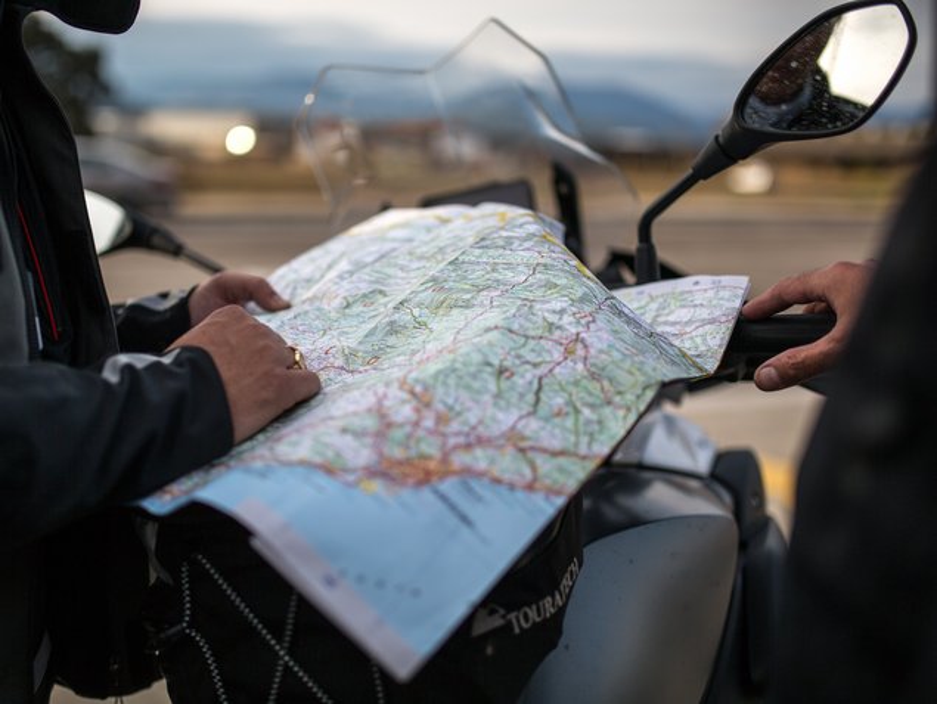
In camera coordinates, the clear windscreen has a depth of 1.71 m.
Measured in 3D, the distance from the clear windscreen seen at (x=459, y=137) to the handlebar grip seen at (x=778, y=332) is 0.65 m.
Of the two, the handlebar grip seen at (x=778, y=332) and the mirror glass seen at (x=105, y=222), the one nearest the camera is the handlebar grip.
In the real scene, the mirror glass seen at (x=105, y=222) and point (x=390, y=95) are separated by 0.39 m, point to point.
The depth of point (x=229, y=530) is 1.00 m.
